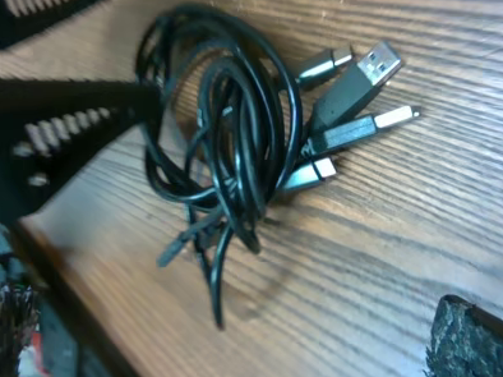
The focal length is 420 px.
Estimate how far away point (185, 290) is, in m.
0.262
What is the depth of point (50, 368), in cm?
37.2
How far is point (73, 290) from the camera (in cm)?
38.9
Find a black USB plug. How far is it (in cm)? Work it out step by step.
Pixel: (358, 86)
Endpoints: (311, 133), (393, 51)
Apparent size = sqrt((393 - 311)^2 + (133 - 51)^2) = 116 px
Real size: about 4.4 cm
Distance from the camera = focal length * real size / apparent size = 420 * 4.4 / 116 = 15.9 cm
